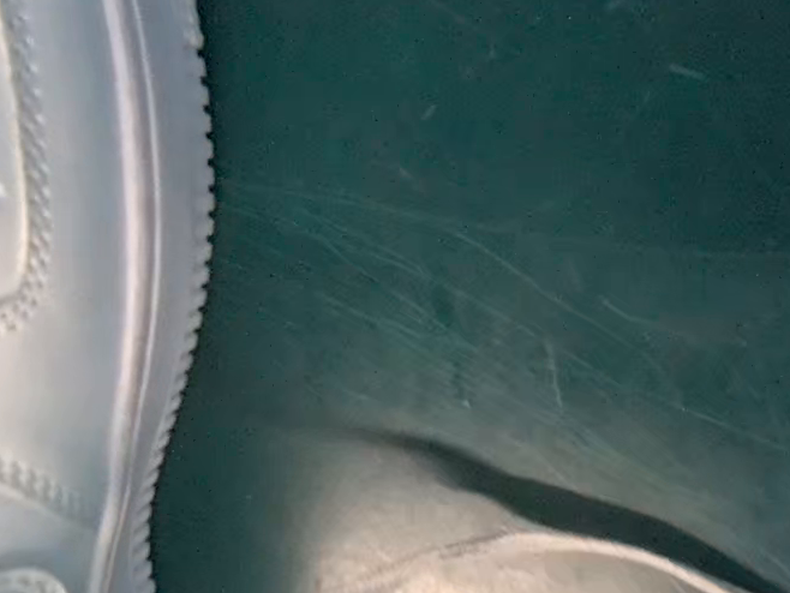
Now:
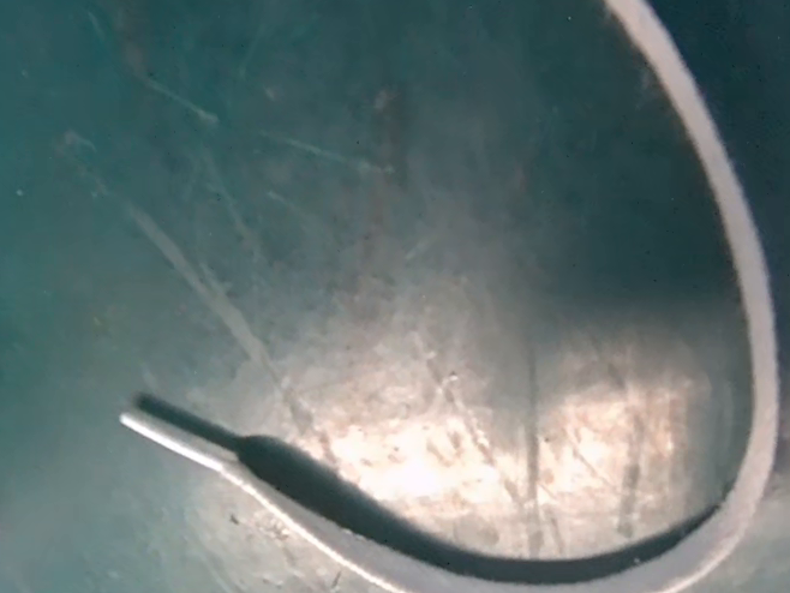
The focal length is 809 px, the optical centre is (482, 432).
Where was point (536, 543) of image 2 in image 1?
out of view
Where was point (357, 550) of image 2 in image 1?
out of view
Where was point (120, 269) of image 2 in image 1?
out of view
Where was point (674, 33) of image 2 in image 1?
out of view
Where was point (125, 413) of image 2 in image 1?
out of view
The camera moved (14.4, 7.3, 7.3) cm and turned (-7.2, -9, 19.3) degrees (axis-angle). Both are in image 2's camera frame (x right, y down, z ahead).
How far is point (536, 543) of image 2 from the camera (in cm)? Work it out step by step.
In image 1: out of view, so can't triangulate
Estimated depth ~ 13.1 cm
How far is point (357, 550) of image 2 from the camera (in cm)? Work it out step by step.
In image 1: out of view, so can't triangulate
Estimated depth ~ 13.7 cm
